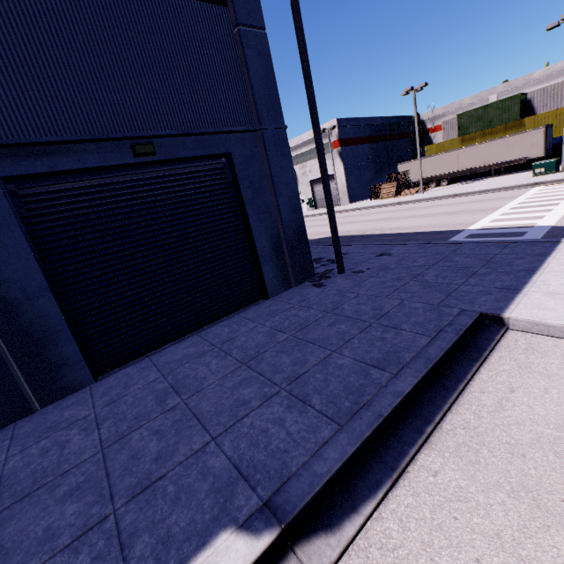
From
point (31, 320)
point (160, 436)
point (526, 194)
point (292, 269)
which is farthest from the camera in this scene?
point (526, 194)

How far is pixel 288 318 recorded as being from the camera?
281 inches

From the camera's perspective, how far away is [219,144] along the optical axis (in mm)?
7637

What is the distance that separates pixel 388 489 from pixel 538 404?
2.29 m

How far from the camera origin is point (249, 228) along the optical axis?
27.8ft

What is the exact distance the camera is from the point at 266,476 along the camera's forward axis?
3.18 metres

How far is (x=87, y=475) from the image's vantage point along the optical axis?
3775 mm

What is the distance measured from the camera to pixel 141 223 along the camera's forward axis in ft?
22.8

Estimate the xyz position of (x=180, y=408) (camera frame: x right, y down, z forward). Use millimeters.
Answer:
(-1692, 2102, 4688)

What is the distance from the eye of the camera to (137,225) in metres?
6.90

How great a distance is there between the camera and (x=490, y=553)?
235 centimetres

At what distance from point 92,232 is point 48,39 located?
365 cm

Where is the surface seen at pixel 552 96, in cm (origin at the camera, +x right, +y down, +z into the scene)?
(2950, -2026, 3080)

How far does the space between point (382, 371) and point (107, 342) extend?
6183 mm

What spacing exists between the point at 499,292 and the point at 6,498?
8.94 metres

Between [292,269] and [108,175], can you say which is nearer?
[108,175]

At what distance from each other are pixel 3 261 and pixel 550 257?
1206 centimetres

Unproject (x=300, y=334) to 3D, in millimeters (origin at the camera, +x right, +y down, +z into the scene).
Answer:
(397, 1153, 6199)

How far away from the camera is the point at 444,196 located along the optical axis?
79.0 feet

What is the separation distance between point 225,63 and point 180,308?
21.9ft

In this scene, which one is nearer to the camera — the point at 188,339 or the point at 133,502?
the point at 133,502

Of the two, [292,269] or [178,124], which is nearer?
[178,124]

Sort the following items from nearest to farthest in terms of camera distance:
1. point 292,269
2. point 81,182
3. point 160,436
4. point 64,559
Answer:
point 64,559 < point 160,436 < point 81,182 < point 292,269
